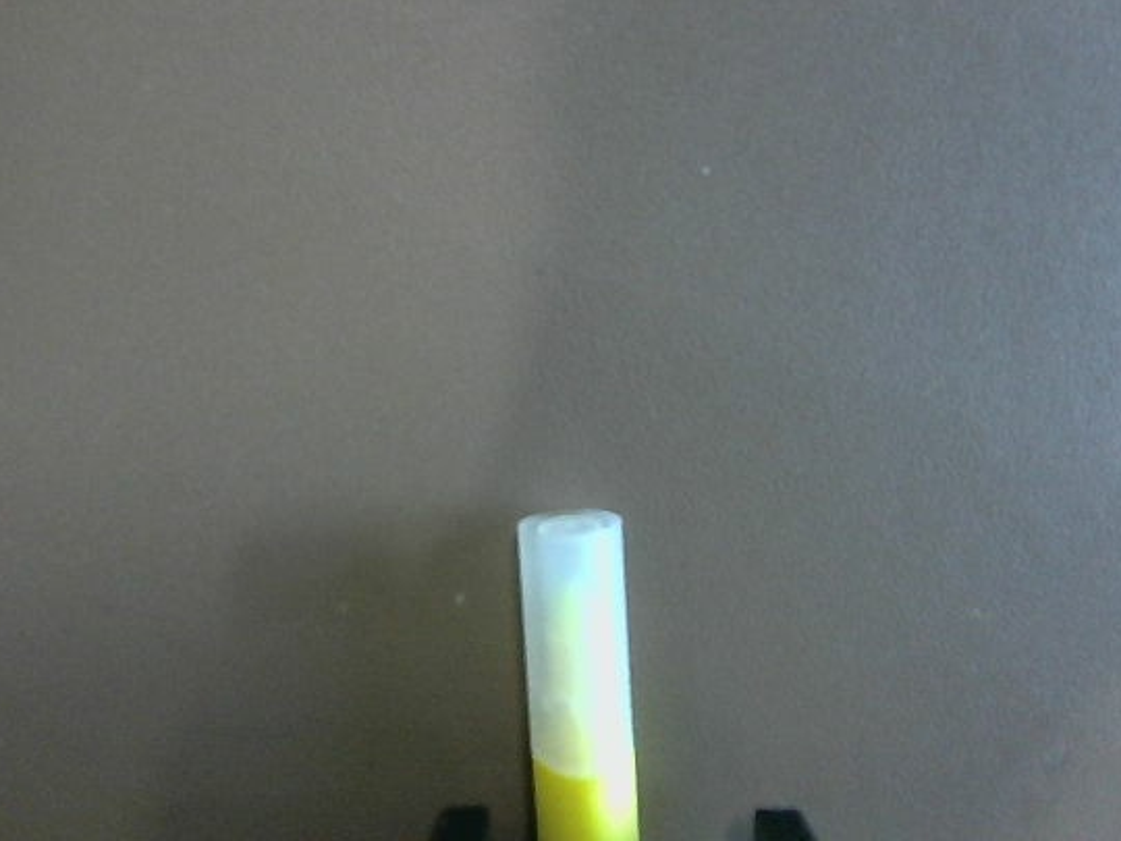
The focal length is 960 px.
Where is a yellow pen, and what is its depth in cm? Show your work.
Location: (578, 665)
Opposite edges: (526, 680), (630, 674)
Apparent size = √((630 − 526)² + (680 − 674)²) = 104 px
Real size ≈ 1.6 cm
Depth = focal length × real size / apparent size = 960 × 1.6 / 104 = 14.8 cm
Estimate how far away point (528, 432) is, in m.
0.149
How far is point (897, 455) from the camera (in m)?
0.152
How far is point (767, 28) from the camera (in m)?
0.147
